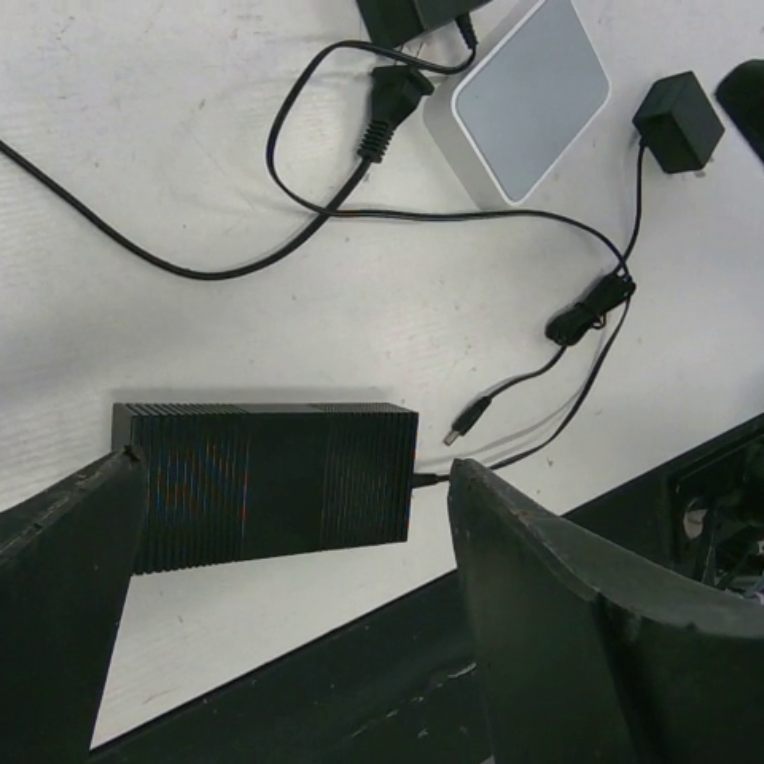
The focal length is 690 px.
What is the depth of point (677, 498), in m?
0.49
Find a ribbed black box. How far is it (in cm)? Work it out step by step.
Position in the image: (277, 478)
Edges: (265, 405), (265, 557)
Apparent size = 557 − 405 = 152 px
True size ≈ 6.8 cm
Distance from the camera = focal length × true size / apparent size = 690 × 6.8 / 152 = 30.9 cm
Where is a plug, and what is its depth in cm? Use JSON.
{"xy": [403, 86], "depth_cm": 30.8}
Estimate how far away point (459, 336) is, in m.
0.38
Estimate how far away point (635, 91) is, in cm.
42.0
